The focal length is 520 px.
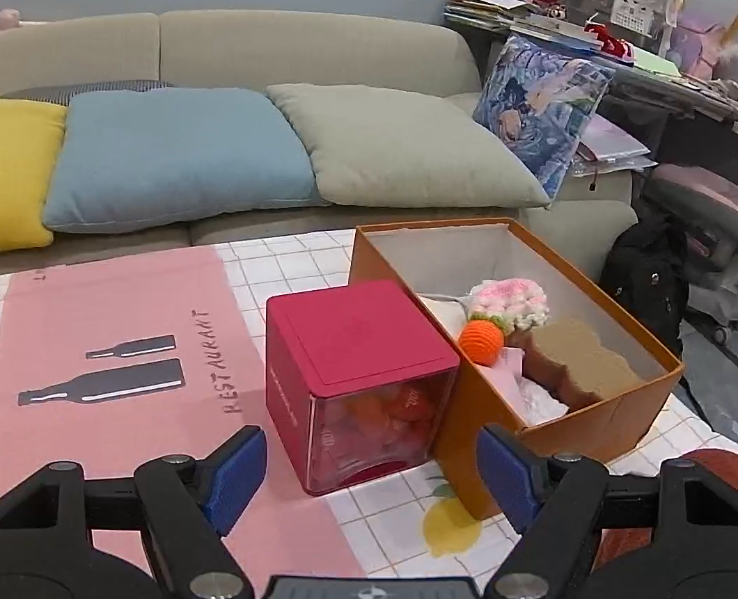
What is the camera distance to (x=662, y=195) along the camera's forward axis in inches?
57.75

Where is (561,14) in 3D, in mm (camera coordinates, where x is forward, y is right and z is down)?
(1483, 650, -973)

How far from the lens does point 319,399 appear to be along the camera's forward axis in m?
0.335

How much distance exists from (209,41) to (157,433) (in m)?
1.137

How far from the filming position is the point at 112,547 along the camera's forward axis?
0.311 metres

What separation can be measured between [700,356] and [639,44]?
1217 millimetres

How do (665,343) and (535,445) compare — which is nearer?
(535,445)

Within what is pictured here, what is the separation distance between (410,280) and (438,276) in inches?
1.59

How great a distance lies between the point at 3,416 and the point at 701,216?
1.750 m

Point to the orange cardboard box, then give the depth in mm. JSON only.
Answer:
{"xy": [564, 439], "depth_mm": 364}

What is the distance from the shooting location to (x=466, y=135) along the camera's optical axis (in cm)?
93.2

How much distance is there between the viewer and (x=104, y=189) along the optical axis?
638 mm

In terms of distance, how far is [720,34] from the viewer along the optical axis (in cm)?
160.5

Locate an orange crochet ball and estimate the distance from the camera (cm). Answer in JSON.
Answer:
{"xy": [481, 343], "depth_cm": 44.9}

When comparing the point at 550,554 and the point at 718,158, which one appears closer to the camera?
the point at 550,554

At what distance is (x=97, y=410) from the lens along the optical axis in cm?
42.7

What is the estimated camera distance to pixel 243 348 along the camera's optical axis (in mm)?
526

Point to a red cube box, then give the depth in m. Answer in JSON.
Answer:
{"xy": [359, 380], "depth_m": 0.347}

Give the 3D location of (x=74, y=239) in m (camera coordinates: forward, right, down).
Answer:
(0.663, -0.426, -0.089)

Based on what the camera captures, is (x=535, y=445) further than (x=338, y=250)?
No

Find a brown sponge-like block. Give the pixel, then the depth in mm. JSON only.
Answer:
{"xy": [582, 366], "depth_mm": 435}
